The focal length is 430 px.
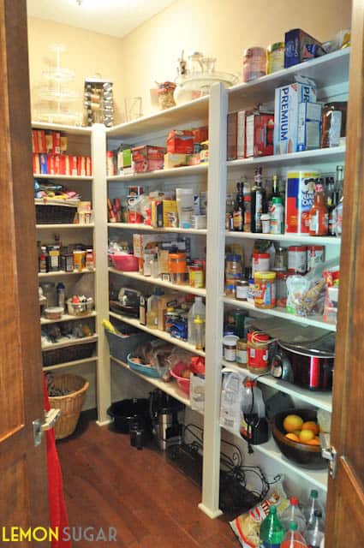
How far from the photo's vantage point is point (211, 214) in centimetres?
212

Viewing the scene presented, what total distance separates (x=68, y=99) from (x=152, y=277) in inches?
54.8

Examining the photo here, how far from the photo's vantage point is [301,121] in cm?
170

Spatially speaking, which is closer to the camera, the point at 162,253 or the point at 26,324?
the point at 26,324

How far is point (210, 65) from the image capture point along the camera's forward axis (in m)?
2.34

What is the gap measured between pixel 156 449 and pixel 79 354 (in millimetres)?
882

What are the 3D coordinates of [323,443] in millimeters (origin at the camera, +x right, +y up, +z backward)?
(387, -466, -1190)

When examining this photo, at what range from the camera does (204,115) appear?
2457 millimetres

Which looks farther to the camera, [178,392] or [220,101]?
[178,392]

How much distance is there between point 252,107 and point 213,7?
71 cm

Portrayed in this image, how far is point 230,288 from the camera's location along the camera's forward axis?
7.13 feet

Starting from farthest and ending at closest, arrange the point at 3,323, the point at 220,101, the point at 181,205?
the point at 181,205, the point at 220,101, the point at 3,323

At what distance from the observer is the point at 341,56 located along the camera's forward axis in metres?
1.51

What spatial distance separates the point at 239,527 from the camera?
211cm

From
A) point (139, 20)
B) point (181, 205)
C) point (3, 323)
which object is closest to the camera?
point (3, 323)

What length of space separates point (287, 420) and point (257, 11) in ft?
6.52

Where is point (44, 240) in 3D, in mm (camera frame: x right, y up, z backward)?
(-1007, 247, -3172)

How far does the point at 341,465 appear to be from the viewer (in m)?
0.98

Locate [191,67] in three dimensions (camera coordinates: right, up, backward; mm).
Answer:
(56, 1226, -2574)

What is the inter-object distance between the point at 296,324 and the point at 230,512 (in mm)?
1078

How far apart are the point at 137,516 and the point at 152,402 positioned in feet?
2.68

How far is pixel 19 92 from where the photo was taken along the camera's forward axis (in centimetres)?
105

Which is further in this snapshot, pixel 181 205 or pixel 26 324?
pixel 181 205
